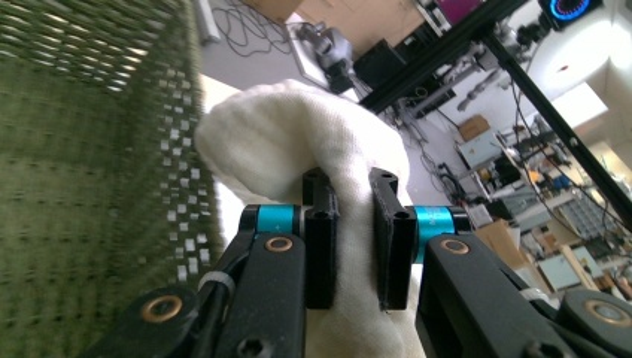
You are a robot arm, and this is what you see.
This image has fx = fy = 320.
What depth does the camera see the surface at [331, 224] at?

7.7 cm.

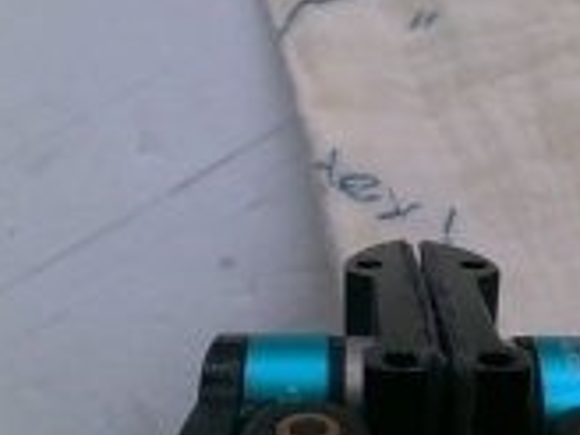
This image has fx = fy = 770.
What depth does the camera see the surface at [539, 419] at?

7.7 cm.

